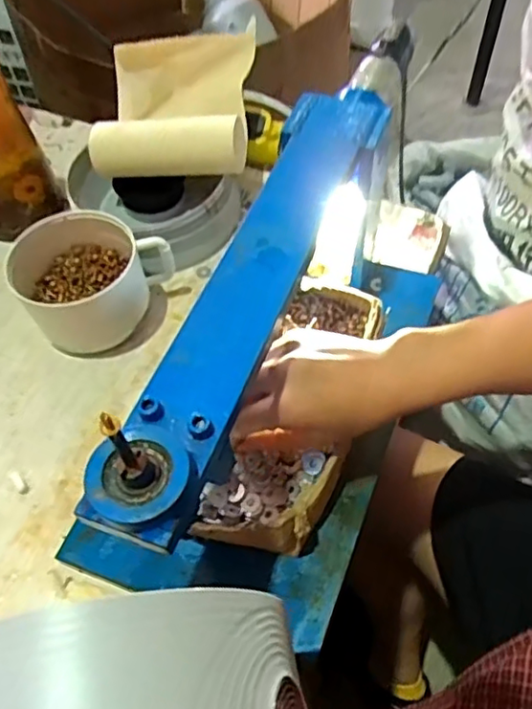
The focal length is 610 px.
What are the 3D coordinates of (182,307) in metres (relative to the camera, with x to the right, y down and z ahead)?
(-0.080, -0.045, 0.594)

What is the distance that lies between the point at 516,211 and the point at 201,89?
1.120 feet

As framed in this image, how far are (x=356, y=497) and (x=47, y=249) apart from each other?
0.377 meters

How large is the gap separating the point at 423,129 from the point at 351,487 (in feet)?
5.845

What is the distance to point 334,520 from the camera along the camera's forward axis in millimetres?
447

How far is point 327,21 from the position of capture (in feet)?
3.439

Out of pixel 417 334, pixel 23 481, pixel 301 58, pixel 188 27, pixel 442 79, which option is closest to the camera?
pixel 417 334

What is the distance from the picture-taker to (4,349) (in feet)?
1.893

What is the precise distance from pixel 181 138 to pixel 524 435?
1.571 feet

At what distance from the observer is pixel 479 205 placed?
67.8 centimetres

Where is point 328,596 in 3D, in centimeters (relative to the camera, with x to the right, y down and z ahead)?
(4.4, 16.9, 42.4)

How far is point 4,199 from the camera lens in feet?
2.081

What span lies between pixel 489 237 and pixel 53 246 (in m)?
0.438

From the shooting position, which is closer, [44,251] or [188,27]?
[44,251]

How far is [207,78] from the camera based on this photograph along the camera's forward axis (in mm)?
637

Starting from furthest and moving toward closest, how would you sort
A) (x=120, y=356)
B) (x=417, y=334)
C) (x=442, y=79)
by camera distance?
(x=442, y=79)
(x=120, y=356)
(x=417, y=334)

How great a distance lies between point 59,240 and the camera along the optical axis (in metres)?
0.603

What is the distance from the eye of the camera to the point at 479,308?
2.152 ft

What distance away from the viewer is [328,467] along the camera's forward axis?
0.425 m

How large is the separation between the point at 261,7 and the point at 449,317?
1.018 meters

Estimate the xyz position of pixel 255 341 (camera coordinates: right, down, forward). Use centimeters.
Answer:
(-0.6, -0.8, 35.3)

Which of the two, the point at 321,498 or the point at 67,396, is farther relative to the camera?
the point at 67,396
